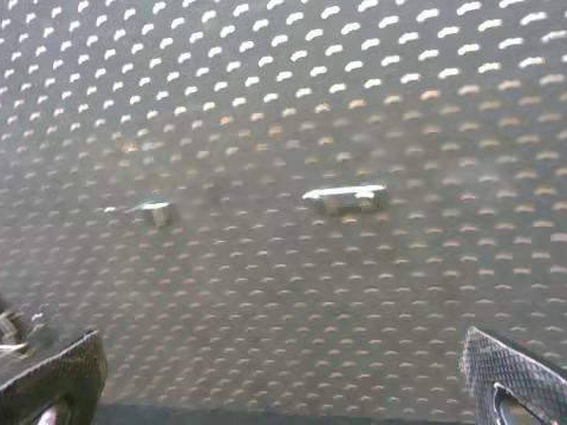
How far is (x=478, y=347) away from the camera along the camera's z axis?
9.0 centimetres

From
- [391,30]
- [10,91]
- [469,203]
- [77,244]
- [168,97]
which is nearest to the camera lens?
[391,30]

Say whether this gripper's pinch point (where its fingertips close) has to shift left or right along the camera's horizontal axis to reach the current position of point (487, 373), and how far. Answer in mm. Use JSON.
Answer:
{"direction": "right", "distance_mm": 45}

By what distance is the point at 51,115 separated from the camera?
338 millimetres

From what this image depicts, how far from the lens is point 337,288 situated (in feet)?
1.085

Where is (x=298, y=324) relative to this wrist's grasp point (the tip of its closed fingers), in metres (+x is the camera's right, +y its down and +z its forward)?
(0.013, 0.070, 0.253)

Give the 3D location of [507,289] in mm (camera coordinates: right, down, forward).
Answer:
(173, 60, 297)

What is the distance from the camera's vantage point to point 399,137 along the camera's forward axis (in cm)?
28.0

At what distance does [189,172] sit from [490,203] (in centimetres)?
23.6

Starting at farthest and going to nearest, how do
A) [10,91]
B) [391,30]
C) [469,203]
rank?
[10,91] > [469,203] > [391,30]

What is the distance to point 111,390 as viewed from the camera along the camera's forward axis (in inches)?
17.17

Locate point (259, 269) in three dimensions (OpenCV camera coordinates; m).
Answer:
(-0.021, 0.051, 0.342)

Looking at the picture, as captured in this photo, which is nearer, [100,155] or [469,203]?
[469,203]

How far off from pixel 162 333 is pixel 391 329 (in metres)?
0.226

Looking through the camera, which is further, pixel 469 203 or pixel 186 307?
pixel 186 307

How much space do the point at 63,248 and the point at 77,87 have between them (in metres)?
0.160

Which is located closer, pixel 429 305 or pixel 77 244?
pixel 429 305

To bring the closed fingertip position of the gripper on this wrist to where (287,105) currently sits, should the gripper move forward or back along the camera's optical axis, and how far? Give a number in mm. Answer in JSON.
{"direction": "forward", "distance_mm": 192}

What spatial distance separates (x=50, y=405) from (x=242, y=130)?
0.829 feet

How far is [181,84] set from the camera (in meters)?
0.304

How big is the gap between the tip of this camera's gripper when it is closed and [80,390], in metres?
0.048

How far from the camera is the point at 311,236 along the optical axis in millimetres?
320

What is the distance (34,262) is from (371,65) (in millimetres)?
377

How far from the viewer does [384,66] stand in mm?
268

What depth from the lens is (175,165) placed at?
0.328 metres

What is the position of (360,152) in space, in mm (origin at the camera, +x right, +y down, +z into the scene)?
(58, -45, 290)

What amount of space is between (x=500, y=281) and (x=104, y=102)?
0.350 metres
